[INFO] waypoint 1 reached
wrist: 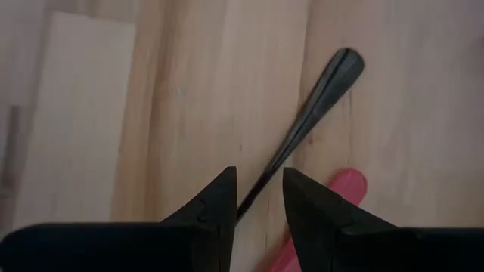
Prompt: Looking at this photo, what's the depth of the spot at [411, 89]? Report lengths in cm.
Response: about 15.0 centimeters

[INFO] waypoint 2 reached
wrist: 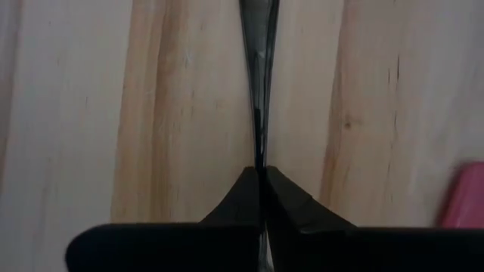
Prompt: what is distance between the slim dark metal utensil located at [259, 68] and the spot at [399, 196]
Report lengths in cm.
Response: about 9.4 centimeters

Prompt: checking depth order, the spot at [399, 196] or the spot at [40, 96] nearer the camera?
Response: the spot at [40, 96]

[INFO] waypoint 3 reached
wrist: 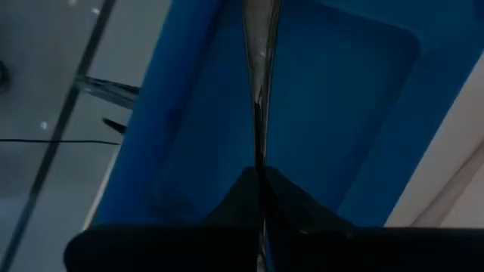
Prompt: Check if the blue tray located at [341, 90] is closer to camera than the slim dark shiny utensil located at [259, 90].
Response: no

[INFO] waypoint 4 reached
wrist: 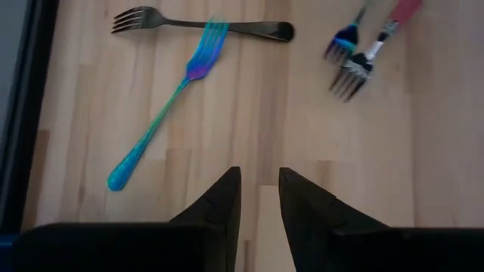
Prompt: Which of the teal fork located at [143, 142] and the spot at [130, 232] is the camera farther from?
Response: the teal fork located at [143, 142]

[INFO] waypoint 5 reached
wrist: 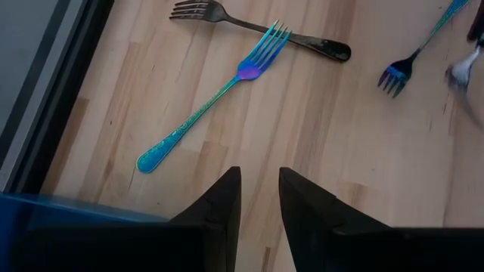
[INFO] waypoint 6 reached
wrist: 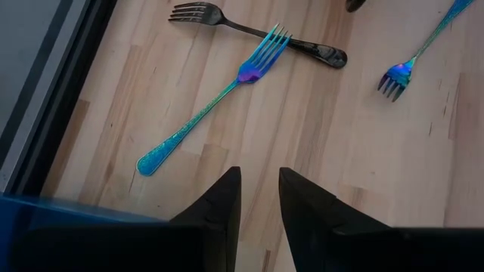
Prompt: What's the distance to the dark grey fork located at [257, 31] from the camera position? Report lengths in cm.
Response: about 26.5 centimeters

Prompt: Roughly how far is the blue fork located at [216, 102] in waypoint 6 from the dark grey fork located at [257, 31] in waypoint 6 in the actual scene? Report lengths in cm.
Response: about 9.0 centimeters

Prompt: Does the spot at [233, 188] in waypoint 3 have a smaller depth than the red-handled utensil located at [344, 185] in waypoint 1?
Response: yes

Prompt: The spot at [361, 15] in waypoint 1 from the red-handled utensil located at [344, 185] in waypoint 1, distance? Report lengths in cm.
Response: about 10.3 centimeters

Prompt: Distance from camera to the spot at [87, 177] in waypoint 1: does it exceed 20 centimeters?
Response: no

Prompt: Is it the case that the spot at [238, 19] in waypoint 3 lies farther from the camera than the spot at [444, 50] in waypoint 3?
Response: yes

